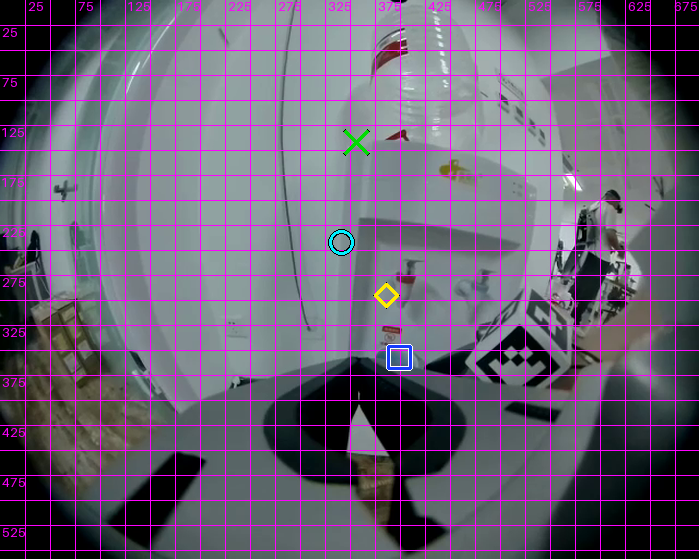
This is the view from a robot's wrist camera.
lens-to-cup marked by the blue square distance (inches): 11.0
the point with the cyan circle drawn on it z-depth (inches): 8.7
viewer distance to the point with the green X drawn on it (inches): 15.1
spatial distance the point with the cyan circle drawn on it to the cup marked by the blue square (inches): 9.0
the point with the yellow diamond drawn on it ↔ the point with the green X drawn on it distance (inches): 16.9
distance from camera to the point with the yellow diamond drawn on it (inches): 10.4
